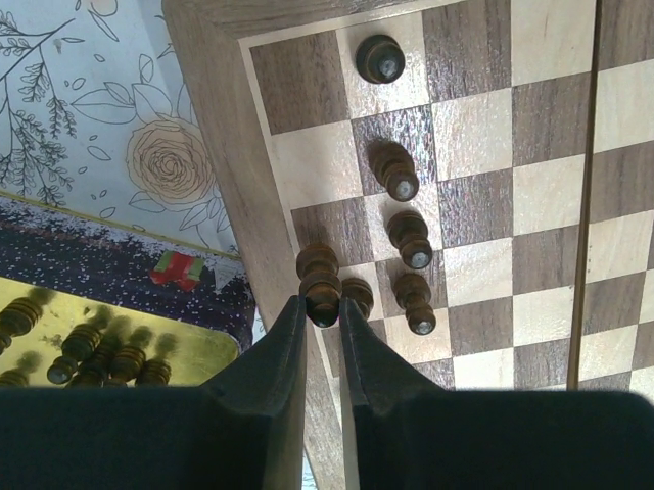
- real distance the spot at column 165, row 209 to the spot at column 64, row 177 (inches): 1.7
- the spot at column 263, row 51 depth from viewpoint (inches): 5.9
- the spot at column 567, row 175 z-depth (inches): 6.8
